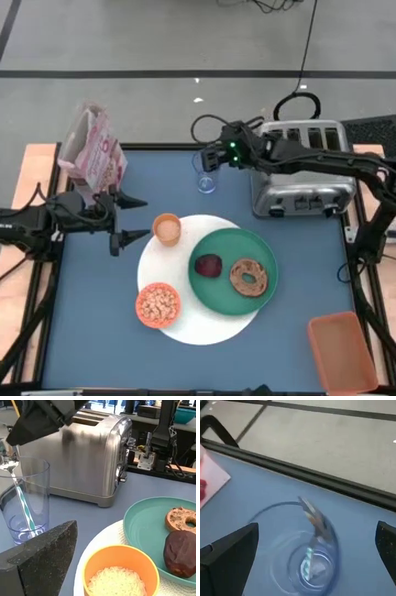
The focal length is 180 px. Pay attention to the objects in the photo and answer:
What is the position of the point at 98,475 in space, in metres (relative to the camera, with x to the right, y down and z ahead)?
(0.003, -0.052, 0.430)

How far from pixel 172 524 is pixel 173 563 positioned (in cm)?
12.0

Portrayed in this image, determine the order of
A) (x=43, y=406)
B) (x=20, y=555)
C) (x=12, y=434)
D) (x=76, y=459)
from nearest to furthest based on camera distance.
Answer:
(x=20, y=555), (x=43, y=406), (x=12, y=434), (x=76, y=459)

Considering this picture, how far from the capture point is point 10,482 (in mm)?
277

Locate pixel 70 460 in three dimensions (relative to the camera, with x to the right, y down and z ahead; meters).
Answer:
(-0.061, -0.085, 0.431)

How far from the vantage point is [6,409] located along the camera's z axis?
419.6cm

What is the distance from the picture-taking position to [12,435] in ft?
0.92

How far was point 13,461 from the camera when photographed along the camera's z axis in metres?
0.31

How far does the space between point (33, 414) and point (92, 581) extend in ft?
0.74

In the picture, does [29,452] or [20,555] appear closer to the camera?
[20,555]

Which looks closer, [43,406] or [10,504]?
[43,406]

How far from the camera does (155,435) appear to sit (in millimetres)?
602

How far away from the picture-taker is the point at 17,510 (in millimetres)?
305

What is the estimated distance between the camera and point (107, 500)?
17.87 inches

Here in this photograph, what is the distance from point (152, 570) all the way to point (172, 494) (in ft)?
1.32

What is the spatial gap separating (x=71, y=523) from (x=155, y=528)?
32.7 centimetres

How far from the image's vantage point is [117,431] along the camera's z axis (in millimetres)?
418

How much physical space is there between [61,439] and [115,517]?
21.2 centimetres

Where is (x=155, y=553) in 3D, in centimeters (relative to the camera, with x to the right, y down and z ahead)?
(10.8, 10.6, 33.3)

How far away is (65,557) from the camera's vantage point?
9.2 cm

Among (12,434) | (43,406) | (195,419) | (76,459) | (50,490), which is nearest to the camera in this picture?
(43,406)

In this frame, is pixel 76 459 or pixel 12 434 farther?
pixel 76 459

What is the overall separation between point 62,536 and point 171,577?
23.6 cm
